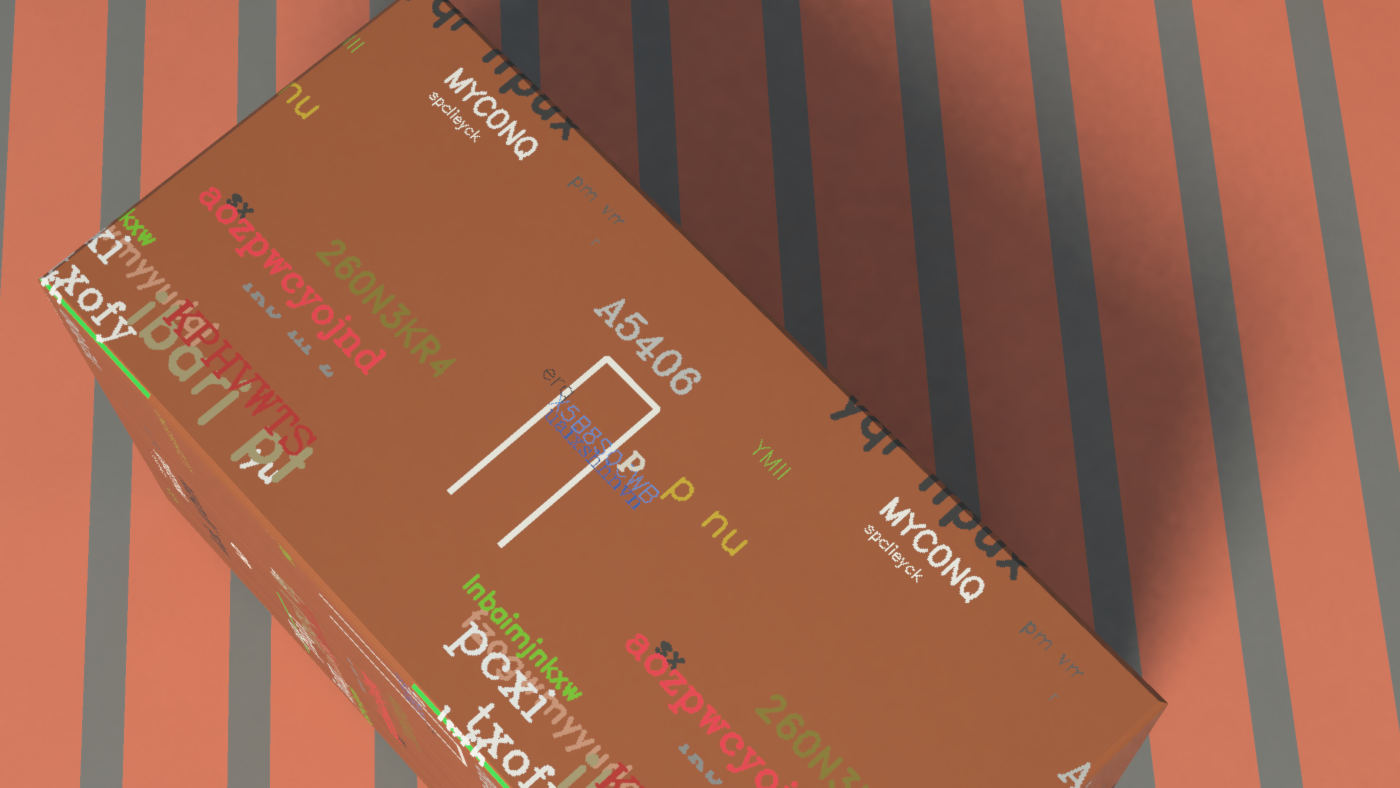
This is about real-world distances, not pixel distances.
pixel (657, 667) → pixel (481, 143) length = 6.4 centimetres.
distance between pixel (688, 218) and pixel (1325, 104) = 9.5 centimetres.
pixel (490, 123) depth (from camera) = 29.1 centimetres.
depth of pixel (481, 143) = 29.0 centimetres.
